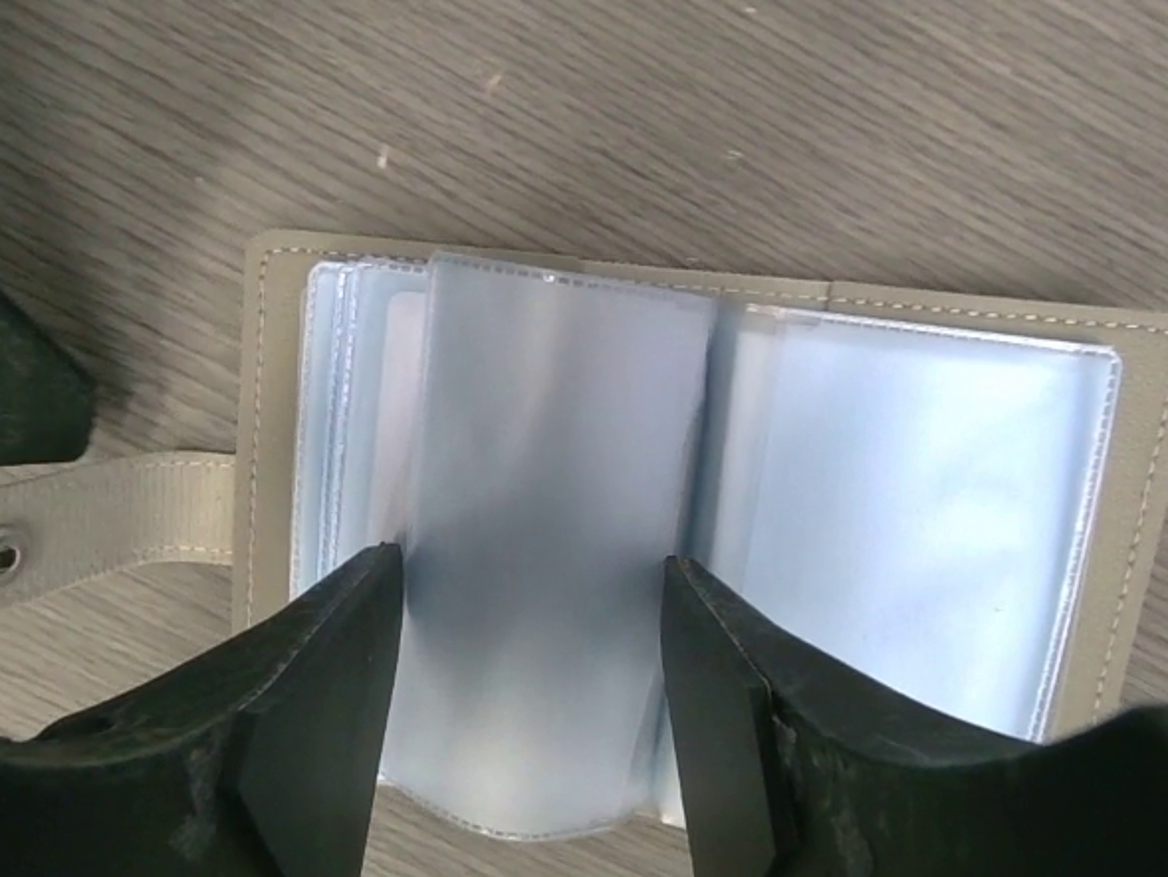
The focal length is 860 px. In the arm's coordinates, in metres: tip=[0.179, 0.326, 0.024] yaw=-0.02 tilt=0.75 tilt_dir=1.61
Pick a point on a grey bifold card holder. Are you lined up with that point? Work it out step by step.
Grey bifold card holder: pixel (550, 417)
Going straight down, the gripper lands at: (522, 576)
Offset right in the image ≈ 0.004 m
Offset up in the image ≈ 0.028 m
Image right, in the arm's axes = (cos(yaw), sin(yaw)) = (cos(-0.02), sin(-0.02)) = (1.000, -0.020)
Image up, in the arm's axes = (-sin(yaw), cos(yaw)) = (0.020, 1.000)
Move = offset right · image right + offset up · image up = 0.004 · (1.000, -0.020) + 0.028 · (0.020, 1.000) = (0.005, 0.028) m
New position = tip + move = (0.179, 0.326) + (0.005, 0.028) = (0.184, 0.354) m
Distance to move = √(0.005² + 0.028²) = 0.028 m
Lined up (within 0.02 m)? 0.028 ≥ 0.02, so no
